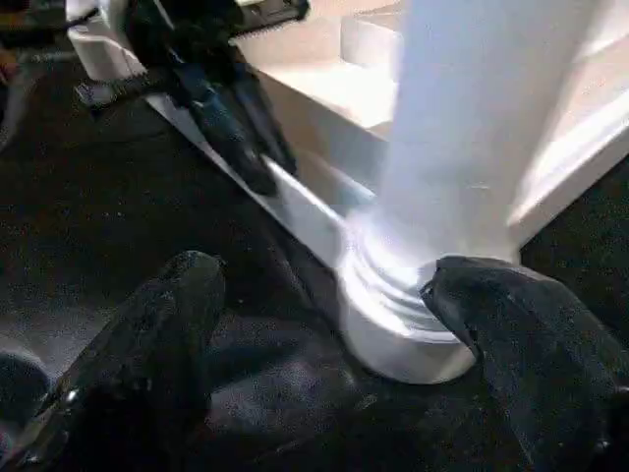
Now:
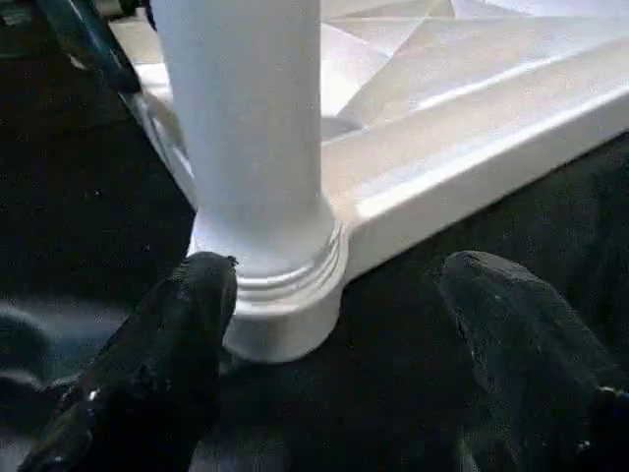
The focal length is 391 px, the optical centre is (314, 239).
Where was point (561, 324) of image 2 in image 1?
on the gripper
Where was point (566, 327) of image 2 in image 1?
on the gripper
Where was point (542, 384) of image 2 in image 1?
on the gripper
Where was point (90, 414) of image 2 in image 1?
on the gripper
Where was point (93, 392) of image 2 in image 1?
on the gripper
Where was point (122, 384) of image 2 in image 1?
on the gripper
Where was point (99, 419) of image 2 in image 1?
on the gripper
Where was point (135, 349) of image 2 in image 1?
on the gripper
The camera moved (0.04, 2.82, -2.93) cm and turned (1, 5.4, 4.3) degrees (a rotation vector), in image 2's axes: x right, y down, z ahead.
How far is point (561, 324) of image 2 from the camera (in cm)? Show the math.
Match in image 1: it moves with the camera, so can't triangulate
Estimated depth: about 6.8 cm
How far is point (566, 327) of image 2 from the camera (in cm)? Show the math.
Match in image 1: it moves with the camera, so can't triangulate
Estimated depth: about 6.7 cm
